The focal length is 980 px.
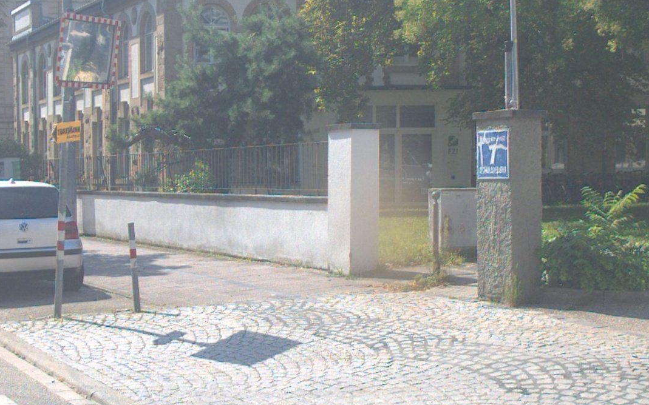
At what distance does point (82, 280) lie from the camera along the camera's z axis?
1258cm

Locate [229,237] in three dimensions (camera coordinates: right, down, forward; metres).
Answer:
(-1.56, 0.56, 16.17)

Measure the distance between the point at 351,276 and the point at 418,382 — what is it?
18.3 ft

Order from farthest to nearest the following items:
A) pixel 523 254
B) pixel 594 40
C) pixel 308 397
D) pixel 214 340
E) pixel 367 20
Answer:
1. pixel 367 20
2. pixel 594 40
3. pixel 523 254
4. pixel 214 340
5. pixel 308 397

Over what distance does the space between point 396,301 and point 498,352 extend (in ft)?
9.01

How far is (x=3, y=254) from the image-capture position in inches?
459

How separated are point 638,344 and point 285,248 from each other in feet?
23.5

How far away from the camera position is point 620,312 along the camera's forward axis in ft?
31.5

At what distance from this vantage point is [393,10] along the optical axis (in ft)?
80.7

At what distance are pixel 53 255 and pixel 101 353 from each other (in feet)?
12.7

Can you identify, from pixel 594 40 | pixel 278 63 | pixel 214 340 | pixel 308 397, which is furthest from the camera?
pixel 278 63

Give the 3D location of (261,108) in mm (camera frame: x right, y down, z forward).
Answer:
(-1707, -2459, 26623)

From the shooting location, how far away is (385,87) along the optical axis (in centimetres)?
3419

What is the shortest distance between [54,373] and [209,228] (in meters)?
9.06

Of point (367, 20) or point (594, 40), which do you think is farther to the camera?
point (367, 20)

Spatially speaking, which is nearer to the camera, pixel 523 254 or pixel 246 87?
pixel 523 254

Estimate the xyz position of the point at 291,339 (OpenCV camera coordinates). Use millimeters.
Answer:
(-304, 1176, 8857)

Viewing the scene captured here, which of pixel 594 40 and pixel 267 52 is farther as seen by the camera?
pixel 267 52

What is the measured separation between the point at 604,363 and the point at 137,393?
3.47 metres

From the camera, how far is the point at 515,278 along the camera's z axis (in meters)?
10.4

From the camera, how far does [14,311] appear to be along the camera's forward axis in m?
10.9

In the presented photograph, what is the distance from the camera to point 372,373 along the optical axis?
758 cm

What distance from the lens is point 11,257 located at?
11.8 metres
